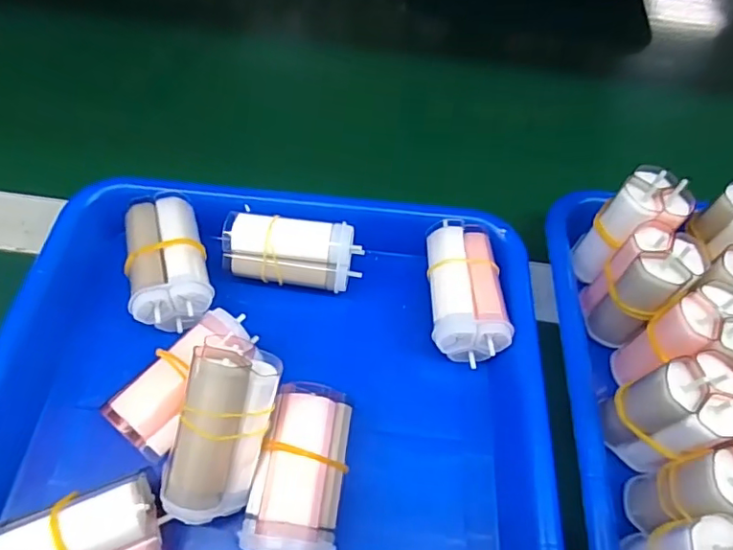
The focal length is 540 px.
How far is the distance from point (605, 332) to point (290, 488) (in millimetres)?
178

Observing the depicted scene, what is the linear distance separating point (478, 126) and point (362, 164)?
5.92 inches

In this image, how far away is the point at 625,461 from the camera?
0.827 ft

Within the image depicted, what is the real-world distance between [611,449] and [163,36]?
2.014 feet

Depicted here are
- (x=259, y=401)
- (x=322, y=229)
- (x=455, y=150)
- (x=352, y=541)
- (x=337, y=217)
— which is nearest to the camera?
(x=259, y=401)

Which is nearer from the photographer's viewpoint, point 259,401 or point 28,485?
point 259,401

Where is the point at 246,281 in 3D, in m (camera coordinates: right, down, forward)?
(-0.063, 0.003, 0.280)

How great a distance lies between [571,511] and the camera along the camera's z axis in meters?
0.22

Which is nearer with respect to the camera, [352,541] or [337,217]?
[352,541]

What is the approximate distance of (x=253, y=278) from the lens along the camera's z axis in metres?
0.28

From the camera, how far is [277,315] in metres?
0.28

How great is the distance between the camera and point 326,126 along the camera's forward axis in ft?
2.20

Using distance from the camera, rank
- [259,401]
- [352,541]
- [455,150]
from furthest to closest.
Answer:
[455,150] → [352,541] → [259,401]

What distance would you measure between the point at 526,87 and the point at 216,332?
0.50 metres

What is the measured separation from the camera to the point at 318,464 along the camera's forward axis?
211 mm

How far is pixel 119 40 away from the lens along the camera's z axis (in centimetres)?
60.7

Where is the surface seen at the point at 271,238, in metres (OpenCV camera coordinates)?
(-0.048, -0.019, 0.271)

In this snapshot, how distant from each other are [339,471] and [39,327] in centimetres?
15.6

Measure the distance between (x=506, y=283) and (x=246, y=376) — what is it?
143mm

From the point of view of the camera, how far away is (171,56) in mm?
627

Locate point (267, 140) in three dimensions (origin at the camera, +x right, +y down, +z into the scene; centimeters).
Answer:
(-12.6, -17.1, 68.1)

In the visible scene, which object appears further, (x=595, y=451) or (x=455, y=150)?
(x=455, y=150)

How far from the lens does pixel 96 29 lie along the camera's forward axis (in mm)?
603
